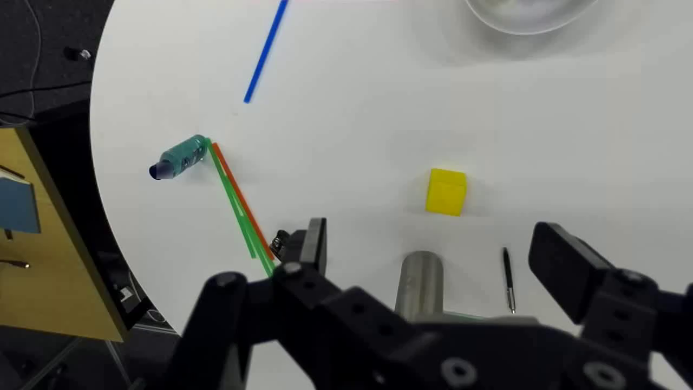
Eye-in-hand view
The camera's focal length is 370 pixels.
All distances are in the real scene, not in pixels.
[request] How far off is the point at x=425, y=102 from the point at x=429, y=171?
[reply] 4.2 in
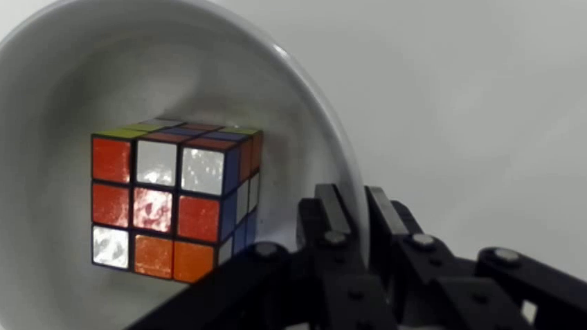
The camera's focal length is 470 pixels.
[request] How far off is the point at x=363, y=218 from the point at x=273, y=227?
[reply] 3.0 in
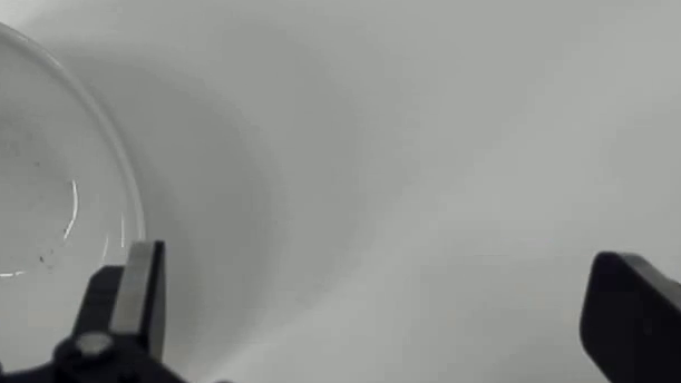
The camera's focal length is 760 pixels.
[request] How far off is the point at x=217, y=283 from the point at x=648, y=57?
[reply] 7.5 in
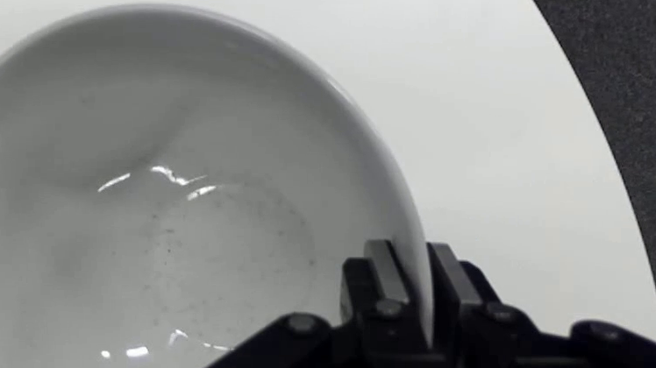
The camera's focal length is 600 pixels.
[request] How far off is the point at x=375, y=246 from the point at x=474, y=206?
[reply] 10.2 in
